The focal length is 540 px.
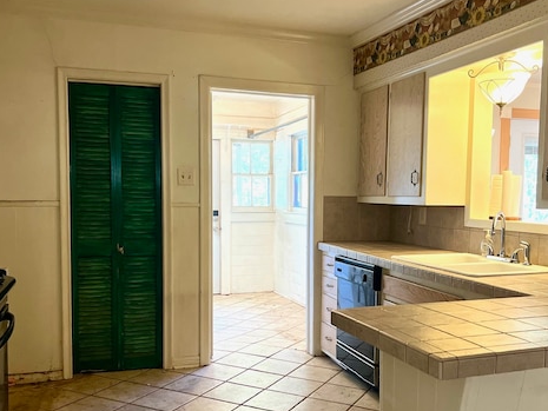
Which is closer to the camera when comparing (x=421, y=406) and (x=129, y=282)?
(x=421, y=406)

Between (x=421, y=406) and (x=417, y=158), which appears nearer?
(x=421, y=406)

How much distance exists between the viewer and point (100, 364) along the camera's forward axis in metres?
3.68

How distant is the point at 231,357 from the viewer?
4.00 metres

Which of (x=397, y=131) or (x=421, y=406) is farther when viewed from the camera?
(x=397, y=131)

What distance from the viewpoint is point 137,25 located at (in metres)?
3.66

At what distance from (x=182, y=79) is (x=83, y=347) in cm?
196

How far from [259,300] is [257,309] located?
0.47 meters

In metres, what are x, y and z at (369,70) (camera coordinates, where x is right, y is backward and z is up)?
(0.70, -3.95, 0.98)

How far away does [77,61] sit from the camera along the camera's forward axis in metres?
3.56

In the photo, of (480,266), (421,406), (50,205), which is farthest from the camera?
(50,205)

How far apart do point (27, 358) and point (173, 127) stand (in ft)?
5.91

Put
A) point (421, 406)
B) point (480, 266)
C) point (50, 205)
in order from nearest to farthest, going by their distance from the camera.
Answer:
1. point (421, 406)
2. point (480, 266)
3. point (50, 205)

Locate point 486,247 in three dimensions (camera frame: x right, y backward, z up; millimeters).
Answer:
(1274, -3183, -255)

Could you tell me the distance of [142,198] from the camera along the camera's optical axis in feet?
12.2

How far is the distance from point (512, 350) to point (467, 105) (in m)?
2.52

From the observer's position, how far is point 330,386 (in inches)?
134

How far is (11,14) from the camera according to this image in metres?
3.47

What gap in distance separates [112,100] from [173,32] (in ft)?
2.04

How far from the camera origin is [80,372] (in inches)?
143

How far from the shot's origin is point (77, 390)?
334 centimetres

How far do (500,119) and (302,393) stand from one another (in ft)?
7.19

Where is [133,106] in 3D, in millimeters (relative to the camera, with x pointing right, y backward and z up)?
(-947, -3710, 666)
